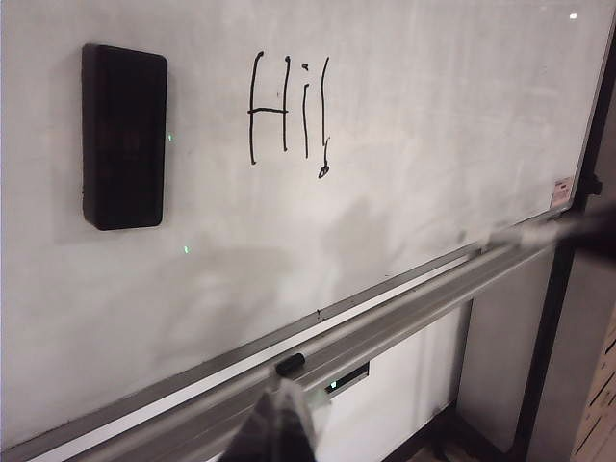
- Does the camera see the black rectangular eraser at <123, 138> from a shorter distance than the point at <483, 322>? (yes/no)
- Yes.
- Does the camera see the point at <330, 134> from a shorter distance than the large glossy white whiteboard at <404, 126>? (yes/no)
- Yes.
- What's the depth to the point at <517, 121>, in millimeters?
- Approximately 746 millimeters.
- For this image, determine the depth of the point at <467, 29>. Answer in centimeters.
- Approximately 56.7 centimeters.
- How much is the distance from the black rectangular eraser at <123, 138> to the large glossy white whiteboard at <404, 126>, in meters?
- Approximately 0.349 meters.
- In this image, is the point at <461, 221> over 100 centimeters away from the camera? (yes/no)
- No.
